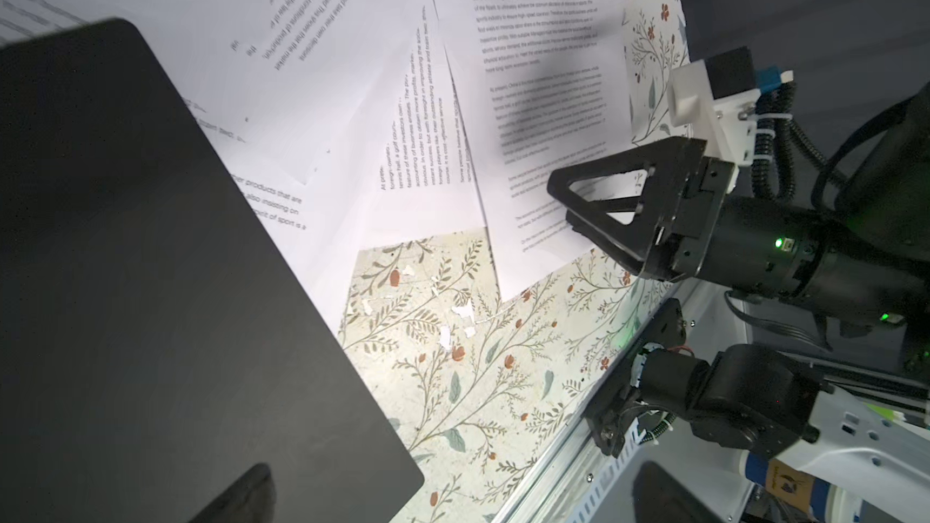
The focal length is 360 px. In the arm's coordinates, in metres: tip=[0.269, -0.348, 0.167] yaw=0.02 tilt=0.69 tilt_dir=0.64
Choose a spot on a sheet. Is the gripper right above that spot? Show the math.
Sheet: pixel (529, 13)
Where the gripper would land: (306, 347)
Gap right in the image ~ 0.177 m
Gap up in the image ~ 0.230 m
Image right, in the arm's axes = (cos(yaw), sin(yaw)) = (cos(0.02), sin(0.02)) = (1.000, 0.020)
Image up, in the arm's axes = (-sin(yaw), cos(yaw)) = (-0.020, 1.000)
Move = gap right * image right + gap up * image up = 0.177 * (1.000, 0.020) + 0.230 * (-0.020, 1.000) = (0.172, 0.234) m
New position = tip + move = (0.269, -0.348) + (0.172, 0.234) = (0.441, -0.114) m
Distance to move = sqrt(0.172**2 + 0.234**2) = 0.290 m
Lined up (within 0.02 m)? 0.290 >= 0.02, so no
